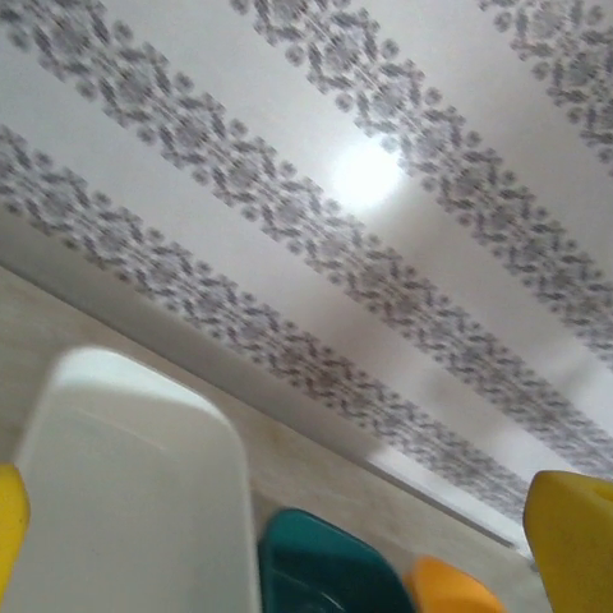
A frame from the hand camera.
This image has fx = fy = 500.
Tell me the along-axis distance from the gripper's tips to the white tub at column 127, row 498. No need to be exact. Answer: 20 cm
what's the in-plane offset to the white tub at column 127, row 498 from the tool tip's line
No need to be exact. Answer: left 11 cm and down 22 cm
